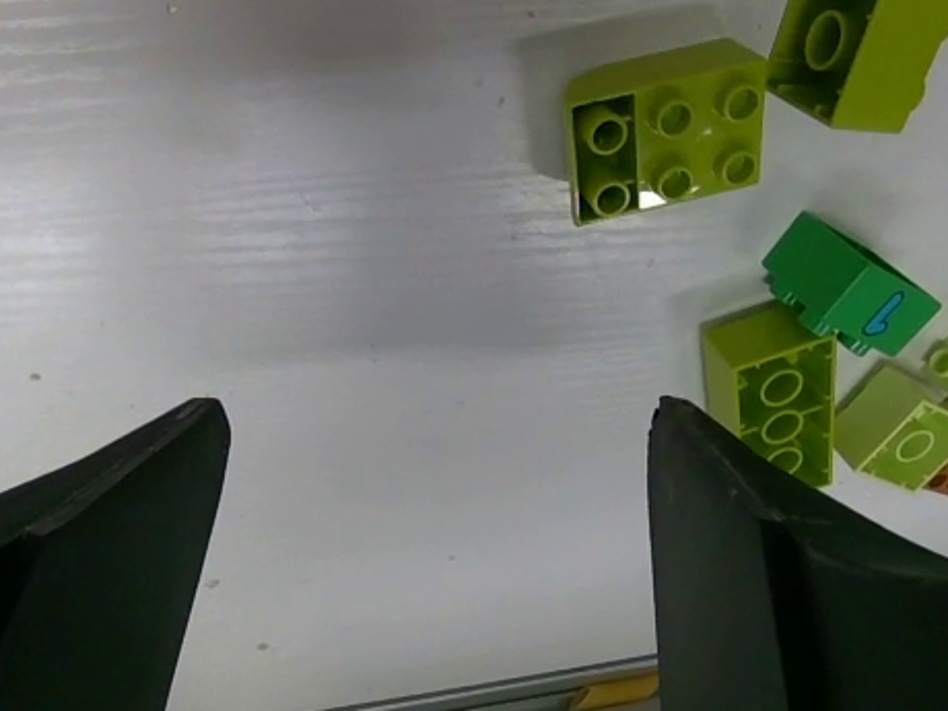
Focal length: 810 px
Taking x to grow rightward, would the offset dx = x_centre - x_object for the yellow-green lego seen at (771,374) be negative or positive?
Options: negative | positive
negative

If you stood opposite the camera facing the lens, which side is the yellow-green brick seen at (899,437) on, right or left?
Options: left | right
left

